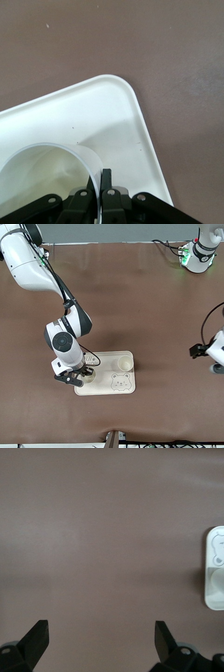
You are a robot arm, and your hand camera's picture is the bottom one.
L/R offset to the tray located at [209, 588]	264 millimeters right
axial distance tip to the tray located at [209, 588]	309 millimeters
